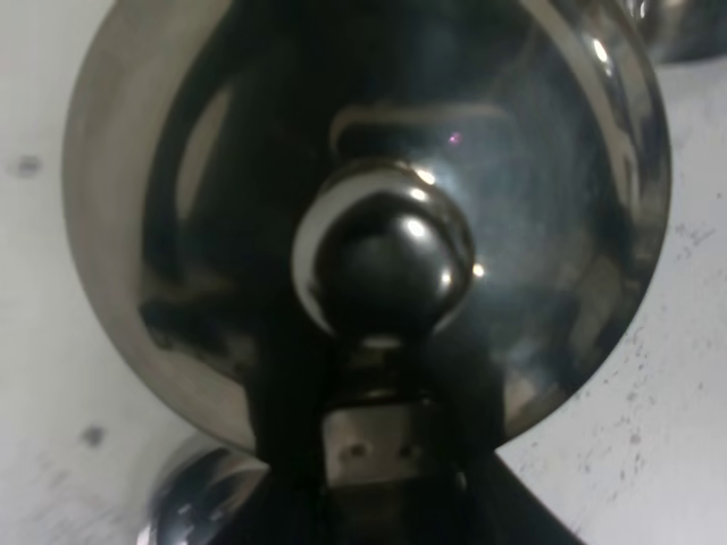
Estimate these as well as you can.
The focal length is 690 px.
what depth is the spot at pixel (3,270) at
(in centimeters) Just the number.
25.1

what depth is the spot at pixel (265,526) at
(in centimeters) Just the number.
8.5

what depth is the spot at pixel (261,527) at
(in centimeters) Just the number.
8.5

what depth is the spot at pixel (283,499) at
(in centimeters) Just the number.
9.2

what depth is the spot at pixel (1,217) at
(in centimeters) Just the number.
25.1

what depth is the spot at pixel (532,519) at
(in centimeters) Just the number.
8.7

What depth does the camera see the spot at pixel (13,167) at? (in centimeters) Just the number.
25.0

